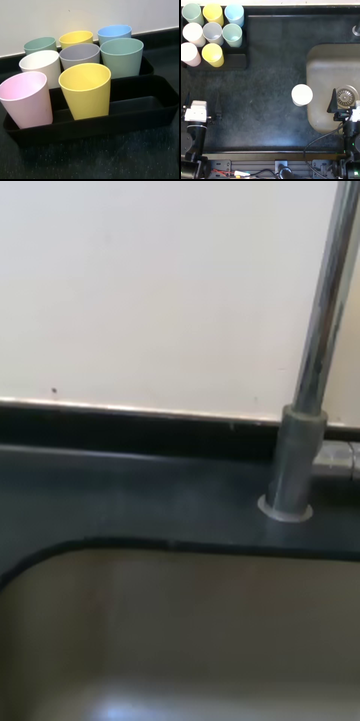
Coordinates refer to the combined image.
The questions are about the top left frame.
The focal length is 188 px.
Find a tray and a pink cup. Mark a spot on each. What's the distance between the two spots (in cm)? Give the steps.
Tray: at (150, 110), depth: about 26.5 cm
Pink cup: at (26, 98), depth: about 25.6 cm
Gap across the image: about 17.4 cm
Depth gap = 26.5 - 25.6 = 0.9 cm
Total distance = sqrt(gap across the image^2 + depth gap^2) = sqrt(17.4^2 + 0.9^2) = 17.4 cm
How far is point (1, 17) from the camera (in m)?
0.48
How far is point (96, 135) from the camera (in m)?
0.29
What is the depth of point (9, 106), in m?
0.26
